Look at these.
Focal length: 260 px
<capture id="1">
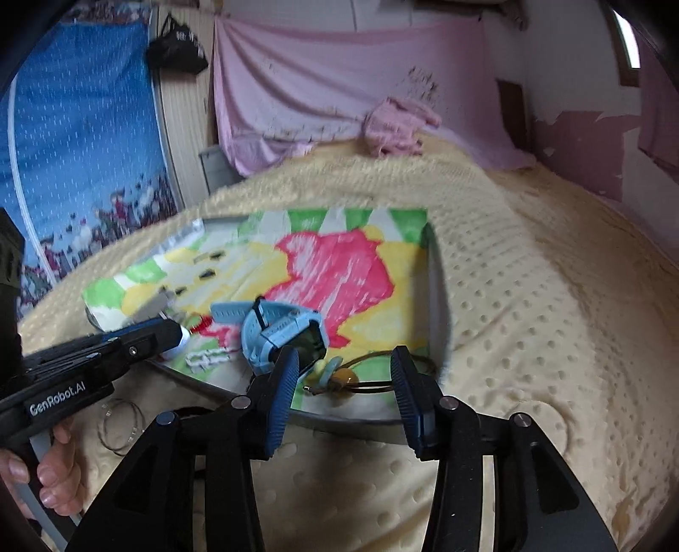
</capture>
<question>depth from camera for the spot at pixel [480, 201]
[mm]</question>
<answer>Around 415 mm.</answer>
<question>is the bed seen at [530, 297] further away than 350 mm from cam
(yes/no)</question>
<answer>No.</answer>
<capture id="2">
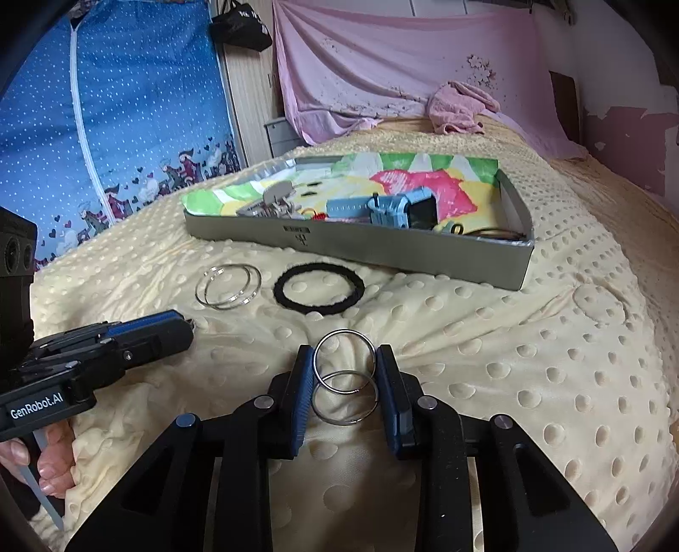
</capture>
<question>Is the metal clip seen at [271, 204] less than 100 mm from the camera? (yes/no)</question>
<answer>No.</answer>
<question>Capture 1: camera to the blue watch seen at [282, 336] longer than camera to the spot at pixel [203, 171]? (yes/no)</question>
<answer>No.</answer>
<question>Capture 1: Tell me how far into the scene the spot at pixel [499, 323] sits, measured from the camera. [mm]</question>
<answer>Roughly 181 mm.</answer>
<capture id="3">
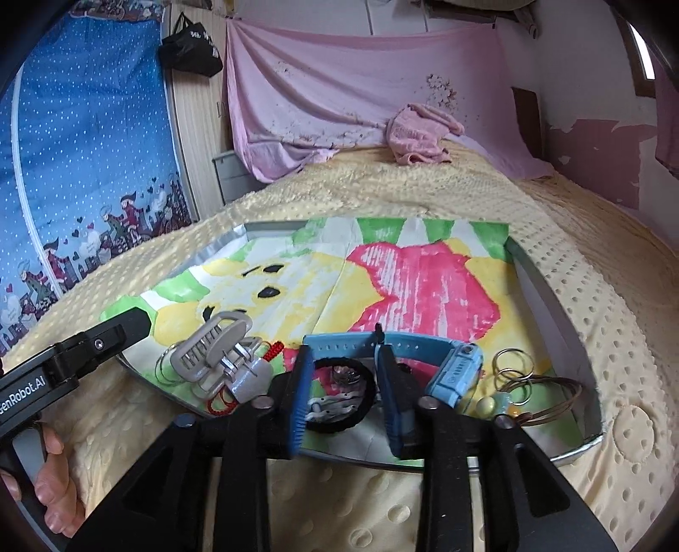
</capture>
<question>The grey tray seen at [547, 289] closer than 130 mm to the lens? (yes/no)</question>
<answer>No.</answer>
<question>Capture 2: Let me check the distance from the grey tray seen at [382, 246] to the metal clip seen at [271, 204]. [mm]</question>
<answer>Looks like 117 mm.</answer>
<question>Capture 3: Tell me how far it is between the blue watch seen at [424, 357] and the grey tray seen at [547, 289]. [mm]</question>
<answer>~128 mm</answer>
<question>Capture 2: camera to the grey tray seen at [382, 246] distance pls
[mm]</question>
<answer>Somewhere near 167 mm.</answer>
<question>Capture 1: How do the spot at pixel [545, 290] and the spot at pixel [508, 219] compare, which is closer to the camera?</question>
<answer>I'd say the spot at pixel [545, 290].</answer>
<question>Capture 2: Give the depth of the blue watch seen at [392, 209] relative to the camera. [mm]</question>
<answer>I'd say 170 mm.</answer>
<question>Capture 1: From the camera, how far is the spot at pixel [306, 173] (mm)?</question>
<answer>694 mm.</answer>
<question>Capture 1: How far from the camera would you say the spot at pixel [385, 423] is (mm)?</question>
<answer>I'd say 101 mm.</answer>
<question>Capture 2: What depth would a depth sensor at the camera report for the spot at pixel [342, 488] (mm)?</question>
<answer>Looks like 69 mm.</answer>
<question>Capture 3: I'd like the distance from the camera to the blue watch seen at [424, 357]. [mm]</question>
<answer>About 143 mm from the camera.</answer>
